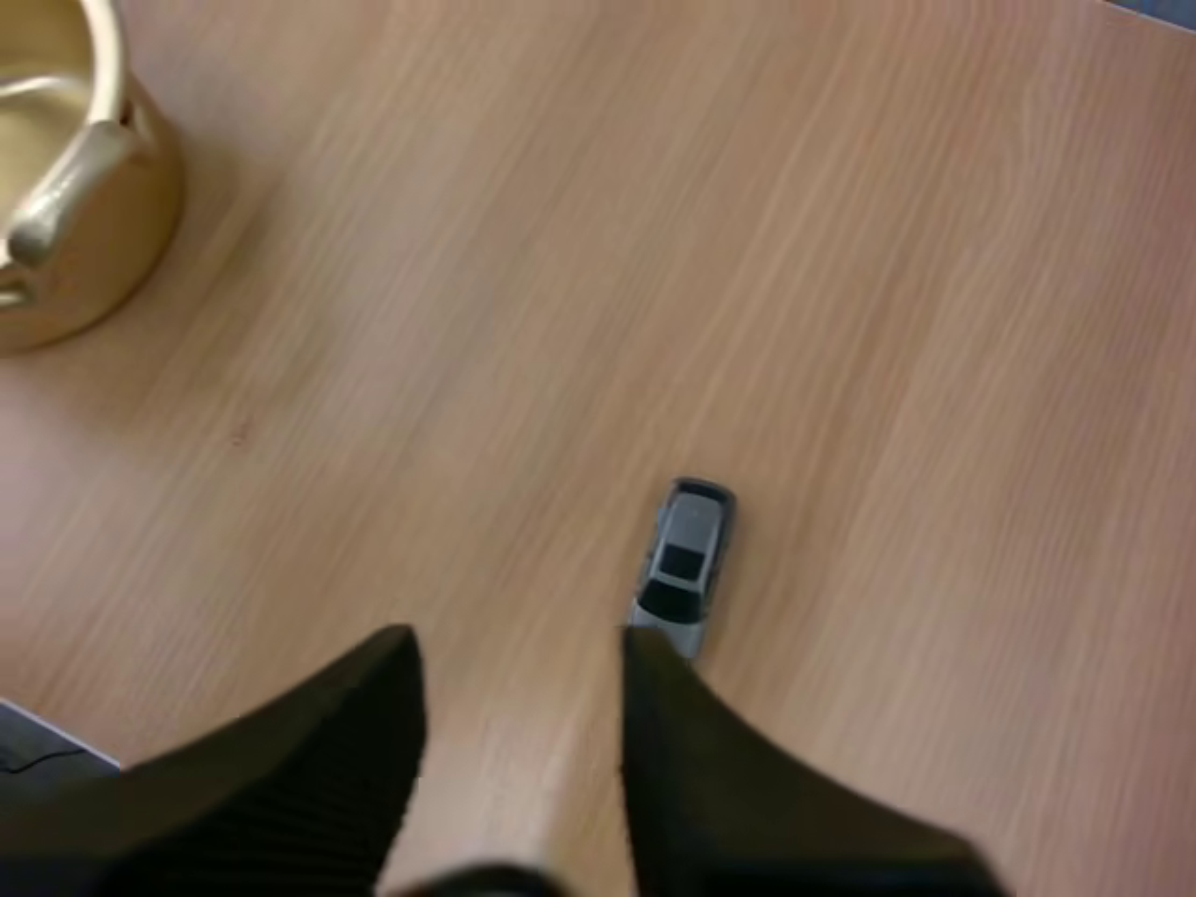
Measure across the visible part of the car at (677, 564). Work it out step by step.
Physical size: about 2.4 cm
Edge pixels: (646, 557), (717, 575)
Apparent size = sqrt((717 - 646)^2 + (575 - 557)^2) = 73 px
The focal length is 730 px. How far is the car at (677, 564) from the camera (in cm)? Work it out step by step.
Distance = focal length * physical size / apparent size = 730 * 2.4 / 73 = 24.0 cm
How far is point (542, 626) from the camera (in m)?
0.261
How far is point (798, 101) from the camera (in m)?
0.291
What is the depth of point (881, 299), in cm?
28.0
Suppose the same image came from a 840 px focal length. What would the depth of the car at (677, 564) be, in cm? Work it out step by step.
Distance = focal length * physical size / apparent size = 840 * 2.4 / 73 = 27.6 cm
